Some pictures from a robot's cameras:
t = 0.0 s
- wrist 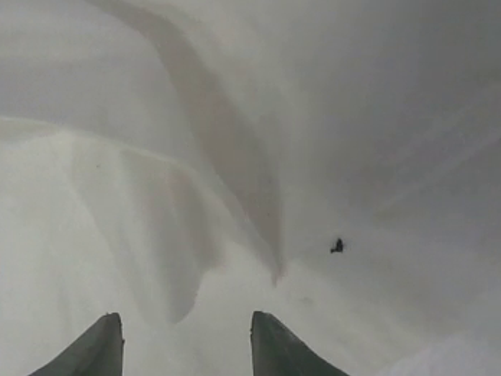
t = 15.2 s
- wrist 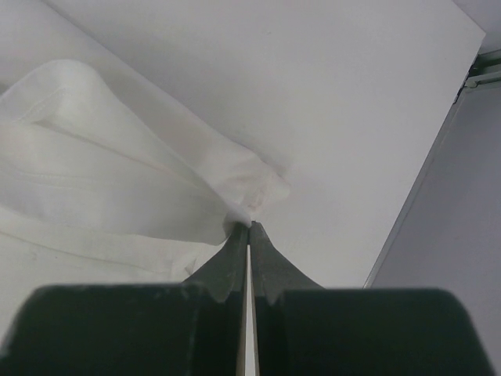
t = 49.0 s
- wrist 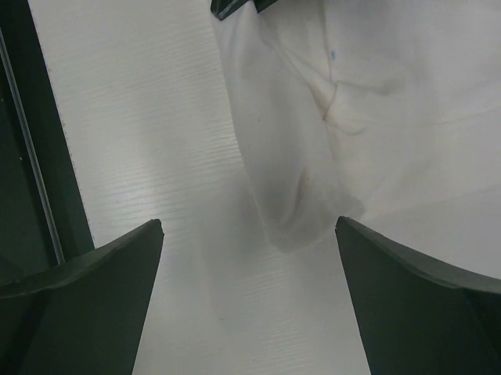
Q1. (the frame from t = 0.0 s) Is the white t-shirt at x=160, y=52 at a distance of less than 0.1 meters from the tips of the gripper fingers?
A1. yes

